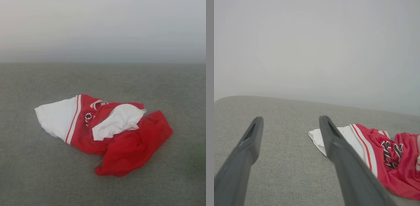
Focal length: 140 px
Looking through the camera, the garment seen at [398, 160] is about 286 millimetres away.
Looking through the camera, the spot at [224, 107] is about 396 millimetres away.
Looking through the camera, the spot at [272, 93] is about 615 millimetres away.
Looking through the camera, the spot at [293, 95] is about 631 millimetres away.
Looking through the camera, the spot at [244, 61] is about 532 millimetres away.
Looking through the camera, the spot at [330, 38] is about 538 millimetres away.
